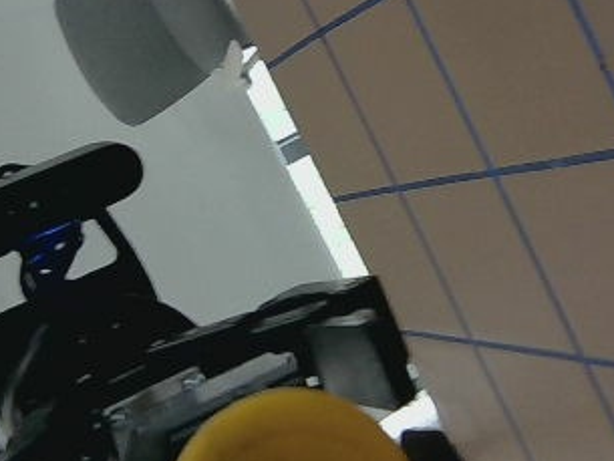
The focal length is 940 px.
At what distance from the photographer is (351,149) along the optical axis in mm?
1381

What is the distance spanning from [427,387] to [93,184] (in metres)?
1.298

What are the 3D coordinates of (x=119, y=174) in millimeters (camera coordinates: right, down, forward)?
(-70, -21, 344)

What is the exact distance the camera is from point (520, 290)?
1.175m

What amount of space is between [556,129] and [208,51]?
1482mm

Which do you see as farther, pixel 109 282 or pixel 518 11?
pixel 518 11

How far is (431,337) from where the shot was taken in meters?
1.470

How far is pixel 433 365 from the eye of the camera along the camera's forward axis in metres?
1.521

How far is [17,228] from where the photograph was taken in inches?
12.95

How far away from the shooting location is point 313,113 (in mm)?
1427

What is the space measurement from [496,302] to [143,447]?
44.32 inches

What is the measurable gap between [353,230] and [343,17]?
42.2 cm

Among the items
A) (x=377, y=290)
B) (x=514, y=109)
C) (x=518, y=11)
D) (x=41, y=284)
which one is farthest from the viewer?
(x=514, y=109)

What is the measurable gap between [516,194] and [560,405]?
316 mm

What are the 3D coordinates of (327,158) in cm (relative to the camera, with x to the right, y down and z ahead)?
(3.1, -11.3, 146.4)

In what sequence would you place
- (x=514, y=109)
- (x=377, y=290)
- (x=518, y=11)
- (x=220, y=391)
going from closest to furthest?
(x=220, y=391) → (x=377, y=290) → (x=518, y=11) → (x=514, y=109)

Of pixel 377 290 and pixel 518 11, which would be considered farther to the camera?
pixel 518 11

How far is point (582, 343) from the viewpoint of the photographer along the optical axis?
1115mm

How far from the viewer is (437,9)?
1.021m

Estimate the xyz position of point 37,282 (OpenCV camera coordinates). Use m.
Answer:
(-0.094, 0.019, 0.323)

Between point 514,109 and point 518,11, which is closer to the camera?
point 518,11

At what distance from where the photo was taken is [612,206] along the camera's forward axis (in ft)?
3.094

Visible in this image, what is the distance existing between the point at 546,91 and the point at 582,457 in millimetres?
538
